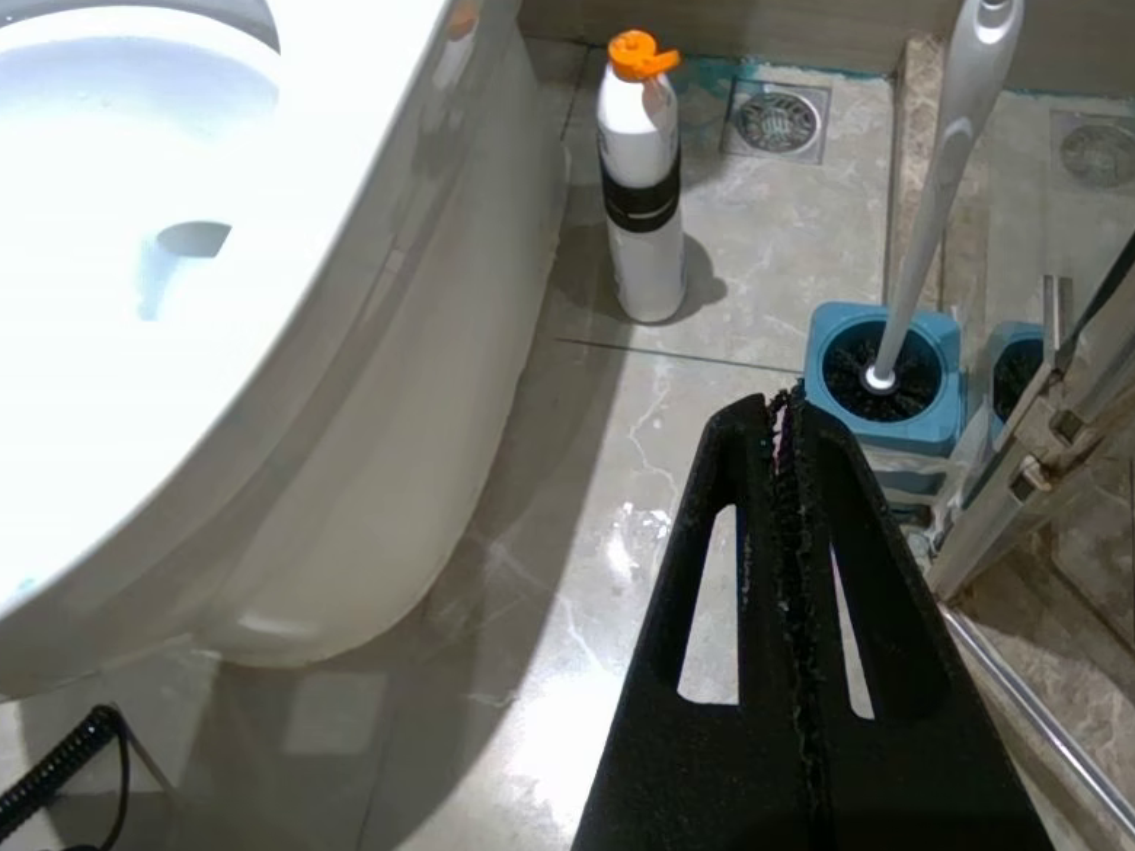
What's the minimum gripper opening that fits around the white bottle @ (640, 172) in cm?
5.5cm
